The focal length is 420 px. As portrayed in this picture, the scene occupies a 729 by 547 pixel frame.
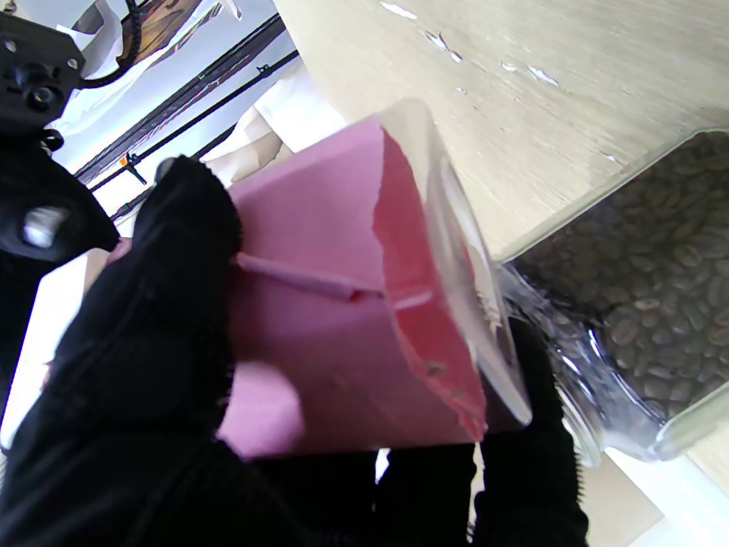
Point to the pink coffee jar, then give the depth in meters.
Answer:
(331, 303), 0.078 meters

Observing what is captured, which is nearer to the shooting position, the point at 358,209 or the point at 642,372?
the point at 358,209

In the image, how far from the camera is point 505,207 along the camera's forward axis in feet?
1.592

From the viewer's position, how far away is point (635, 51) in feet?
0.744

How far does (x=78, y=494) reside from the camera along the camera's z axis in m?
0.045

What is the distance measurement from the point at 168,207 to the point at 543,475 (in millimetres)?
115

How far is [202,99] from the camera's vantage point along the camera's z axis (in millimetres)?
2501

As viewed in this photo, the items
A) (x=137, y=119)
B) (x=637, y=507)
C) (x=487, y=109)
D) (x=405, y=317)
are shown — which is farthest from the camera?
(x=137, y=119)

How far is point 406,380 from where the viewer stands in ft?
0.272

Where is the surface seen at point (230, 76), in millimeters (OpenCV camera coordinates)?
(-818, -1199, 2463)

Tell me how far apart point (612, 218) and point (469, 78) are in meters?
0.238

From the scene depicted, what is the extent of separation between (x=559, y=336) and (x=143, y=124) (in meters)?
2.977

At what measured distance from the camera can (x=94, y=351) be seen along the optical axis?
5.4 cm

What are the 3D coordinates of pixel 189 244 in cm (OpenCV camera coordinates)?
(-3.1, -0.5, 7.0)

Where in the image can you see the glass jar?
(680, 289)

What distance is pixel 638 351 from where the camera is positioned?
0.554 feet

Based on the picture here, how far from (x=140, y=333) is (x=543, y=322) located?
16.6 centimetres

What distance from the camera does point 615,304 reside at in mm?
172

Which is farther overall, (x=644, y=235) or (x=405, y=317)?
(x=644, y=235)
